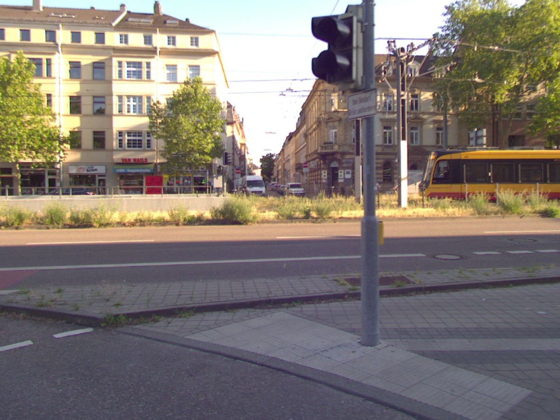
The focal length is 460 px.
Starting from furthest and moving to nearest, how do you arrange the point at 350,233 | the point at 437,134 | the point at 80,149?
the point at 437,134, the point at 80,149, the point at 350,233

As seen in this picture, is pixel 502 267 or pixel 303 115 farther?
pixel 303 115

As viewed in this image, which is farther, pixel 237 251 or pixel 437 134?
pixel 437 134

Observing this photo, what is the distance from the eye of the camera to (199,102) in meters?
38.8

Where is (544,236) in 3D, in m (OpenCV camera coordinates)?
(6.88, 0.67, 11.87)

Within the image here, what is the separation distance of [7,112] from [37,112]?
4.69 metres

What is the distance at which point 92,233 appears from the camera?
13.0 m

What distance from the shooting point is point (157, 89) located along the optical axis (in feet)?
152

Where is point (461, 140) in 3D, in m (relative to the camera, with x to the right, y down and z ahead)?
(21.08, -7.78, 52.52)

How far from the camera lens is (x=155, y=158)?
4656cm

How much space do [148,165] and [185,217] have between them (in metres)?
33.9

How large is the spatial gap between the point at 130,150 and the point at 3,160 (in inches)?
476

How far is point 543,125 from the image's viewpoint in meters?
35.2

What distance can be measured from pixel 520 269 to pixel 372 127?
46.0 m

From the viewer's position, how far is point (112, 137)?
46.0 m

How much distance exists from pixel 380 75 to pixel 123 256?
23.1 ft

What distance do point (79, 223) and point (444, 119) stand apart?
133 ft

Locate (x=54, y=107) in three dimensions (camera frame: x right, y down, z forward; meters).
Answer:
(-21.93, -9.74, 44.73)

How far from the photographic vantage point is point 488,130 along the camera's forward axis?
2079 inches

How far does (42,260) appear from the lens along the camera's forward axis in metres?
8.84

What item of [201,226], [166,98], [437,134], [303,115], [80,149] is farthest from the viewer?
[303,115]

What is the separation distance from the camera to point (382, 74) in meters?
3.71
